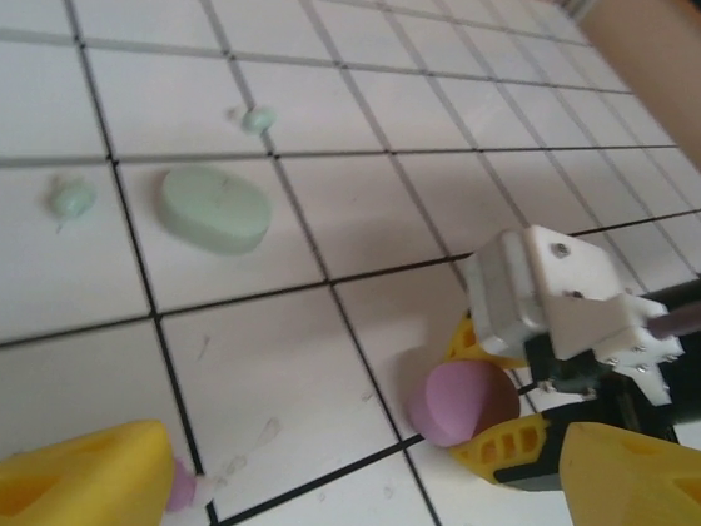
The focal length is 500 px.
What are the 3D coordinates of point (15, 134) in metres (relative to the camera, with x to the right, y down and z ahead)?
(-0.178, -0.068, 0.265)

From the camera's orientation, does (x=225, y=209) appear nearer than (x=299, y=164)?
Yes

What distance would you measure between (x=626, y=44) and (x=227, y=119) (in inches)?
27.27

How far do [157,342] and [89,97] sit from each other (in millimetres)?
164

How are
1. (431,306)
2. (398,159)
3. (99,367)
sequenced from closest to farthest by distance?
(99,367) < (431,306) < (398,159)

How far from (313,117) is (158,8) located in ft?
0.46

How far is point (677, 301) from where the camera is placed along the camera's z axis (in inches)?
7.88

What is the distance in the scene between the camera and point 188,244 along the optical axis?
0.27 meters

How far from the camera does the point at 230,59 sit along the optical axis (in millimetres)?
371

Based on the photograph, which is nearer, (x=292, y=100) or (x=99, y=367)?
(x=99, y=367)

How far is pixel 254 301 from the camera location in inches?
10.58

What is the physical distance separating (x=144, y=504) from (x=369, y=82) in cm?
40.4

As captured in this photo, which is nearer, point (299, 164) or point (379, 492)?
point (379, 492)

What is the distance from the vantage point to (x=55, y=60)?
0.30 m

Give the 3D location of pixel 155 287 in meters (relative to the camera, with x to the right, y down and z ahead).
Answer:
(-0.098, 0.012, 0.250)

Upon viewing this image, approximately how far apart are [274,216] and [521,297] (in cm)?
17.9

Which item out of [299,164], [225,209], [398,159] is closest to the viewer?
[225,209]

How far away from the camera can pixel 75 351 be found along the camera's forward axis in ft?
0.72

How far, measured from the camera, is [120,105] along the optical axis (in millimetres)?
304

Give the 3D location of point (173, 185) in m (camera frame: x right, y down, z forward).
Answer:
(-0.092, -0.040, 0.259)

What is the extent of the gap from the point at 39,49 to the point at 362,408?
0.29 meters

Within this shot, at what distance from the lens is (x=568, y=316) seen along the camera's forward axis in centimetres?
15.6

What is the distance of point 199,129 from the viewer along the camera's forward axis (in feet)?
1.05
